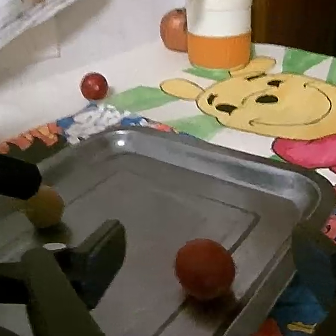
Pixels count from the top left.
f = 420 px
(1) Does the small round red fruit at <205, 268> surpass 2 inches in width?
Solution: no
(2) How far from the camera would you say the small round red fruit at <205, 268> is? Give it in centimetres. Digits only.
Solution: 19.2
